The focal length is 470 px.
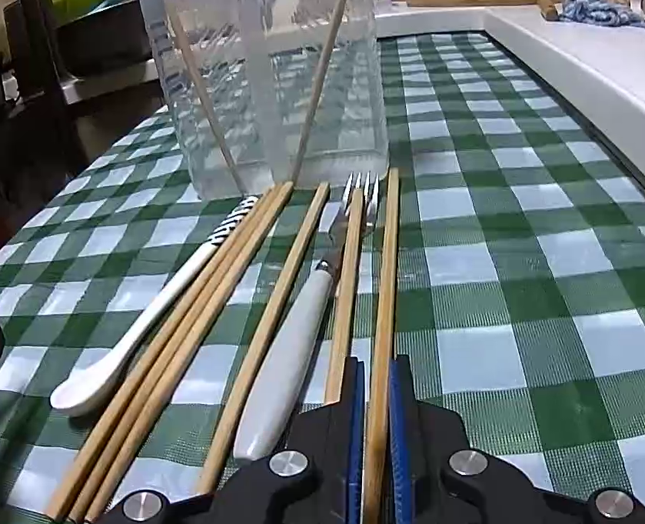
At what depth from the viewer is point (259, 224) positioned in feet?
0.91

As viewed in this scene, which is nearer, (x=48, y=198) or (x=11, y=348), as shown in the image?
(x=11, y=348)

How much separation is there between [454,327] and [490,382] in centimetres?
3.1

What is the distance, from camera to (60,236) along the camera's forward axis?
0.33 m

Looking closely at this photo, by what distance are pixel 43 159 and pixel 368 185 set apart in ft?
2.89

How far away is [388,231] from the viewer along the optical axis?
24.5 centimetres

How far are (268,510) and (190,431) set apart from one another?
0.11m

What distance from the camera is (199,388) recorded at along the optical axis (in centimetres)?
18.3

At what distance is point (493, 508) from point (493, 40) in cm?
73.8

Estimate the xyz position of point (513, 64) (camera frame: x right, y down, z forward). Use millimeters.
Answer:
(235, -249, 520)

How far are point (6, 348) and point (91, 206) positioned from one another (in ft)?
0.58

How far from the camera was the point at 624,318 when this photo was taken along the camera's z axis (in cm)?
16.6

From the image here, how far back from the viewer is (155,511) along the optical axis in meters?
0.07

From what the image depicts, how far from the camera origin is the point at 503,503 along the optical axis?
0.07 meters

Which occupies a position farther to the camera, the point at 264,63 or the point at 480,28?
the point at 480,28

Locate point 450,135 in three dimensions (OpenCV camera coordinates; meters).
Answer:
(0.098, -0.098, 0.347)

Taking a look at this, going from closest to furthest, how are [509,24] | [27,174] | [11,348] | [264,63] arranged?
[11,348] → [264,63] → [509,24] → [27,174]

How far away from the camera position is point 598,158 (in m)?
0.28

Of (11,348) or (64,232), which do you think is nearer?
(11,348)

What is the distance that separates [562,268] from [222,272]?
16.8 centimetres

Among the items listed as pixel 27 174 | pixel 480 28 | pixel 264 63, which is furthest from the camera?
pixel 27 174

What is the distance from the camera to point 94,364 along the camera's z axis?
207 millimetres

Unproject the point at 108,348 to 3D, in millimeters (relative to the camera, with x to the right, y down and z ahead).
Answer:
(-107, 42, 215)
